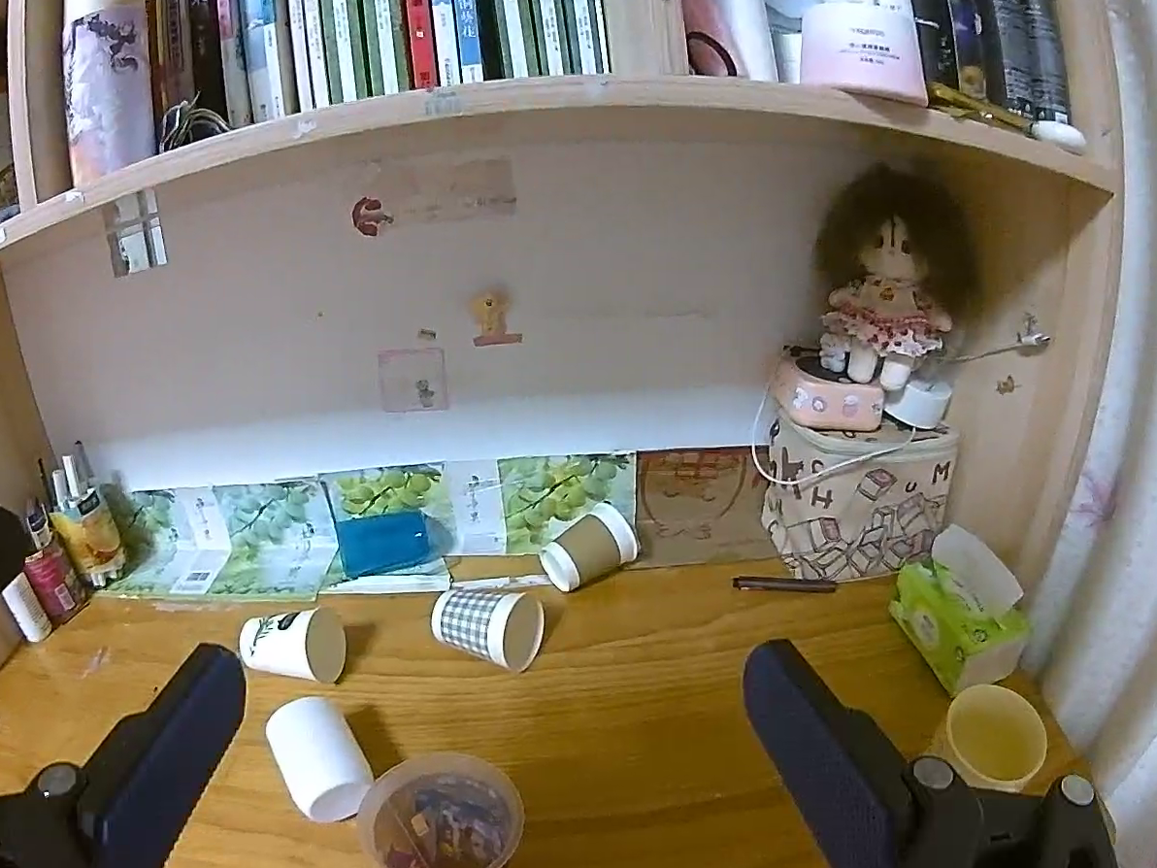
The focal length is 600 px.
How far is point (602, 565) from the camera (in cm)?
59.5
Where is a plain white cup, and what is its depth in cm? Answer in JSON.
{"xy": [316, 756], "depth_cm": 38.3}
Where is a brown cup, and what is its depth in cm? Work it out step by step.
Location: (589, 548)
Edges: (574, 521), (603, 577)
Size in pixels = sqrt((603 - 574)^2 + (577 - 521)^2) = 63 px
Physical size ≈ 6.4 cm
Depth = focal length * physical size / size in pixels = 600 * 6.4 / 63 = 61.0 cm
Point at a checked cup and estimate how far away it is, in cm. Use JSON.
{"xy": [487, 628], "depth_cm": 49.3}
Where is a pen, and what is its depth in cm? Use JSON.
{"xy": [783, 584], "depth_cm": 55.9}
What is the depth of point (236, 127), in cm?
36.3
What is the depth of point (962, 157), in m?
0.41
